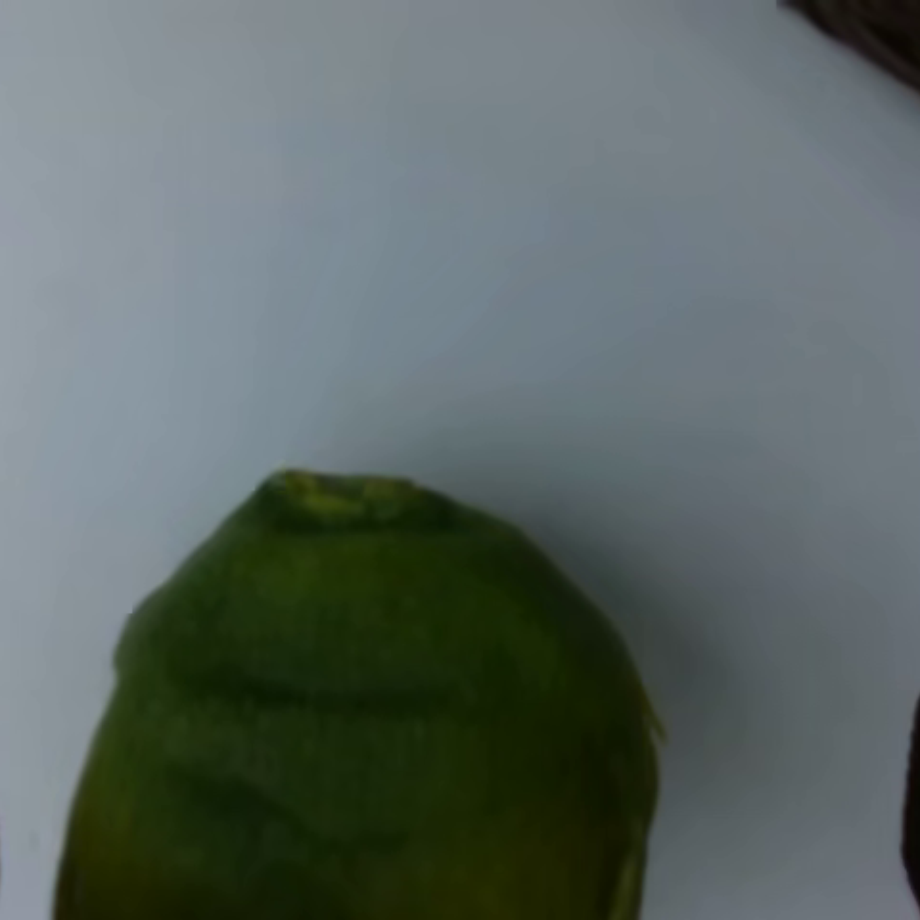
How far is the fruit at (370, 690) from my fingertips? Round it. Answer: around 2 cm
